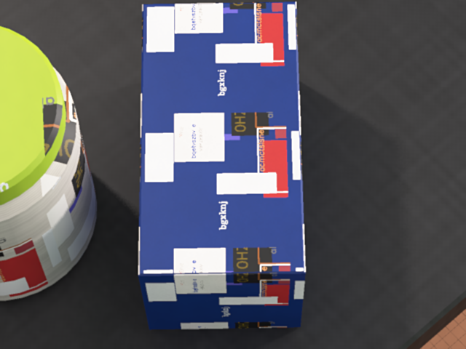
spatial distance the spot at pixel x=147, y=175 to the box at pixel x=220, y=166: 31 mm
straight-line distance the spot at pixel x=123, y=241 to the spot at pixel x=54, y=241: 56 mm
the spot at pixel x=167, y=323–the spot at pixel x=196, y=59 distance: 118 mm
